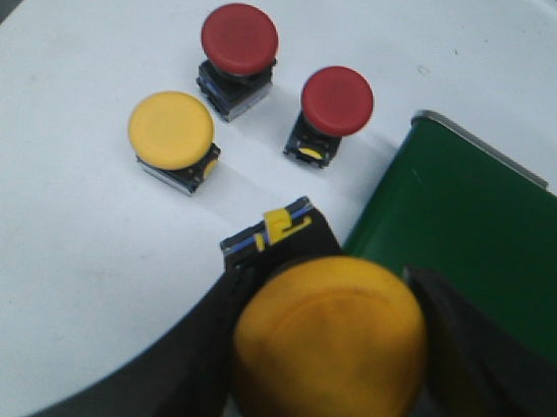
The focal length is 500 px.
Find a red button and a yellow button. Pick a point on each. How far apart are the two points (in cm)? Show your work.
Red button: at (238, 33), depth ≈ 25.3 cm
Yellow button: at (170, 124), depth ≈ 23.6 cm
Gap across the image ≈ 5.7 cm
Depth gap = 25.3 - 23.6 = 1.7 cm
Total distance = sqrt(gap across the image^2 + depth gap^2) = sqrt(5.7^2 + 1.7^2) = 5.9 cm
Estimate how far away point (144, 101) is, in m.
0.24
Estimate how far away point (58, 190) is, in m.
0.29
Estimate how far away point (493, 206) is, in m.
0.27
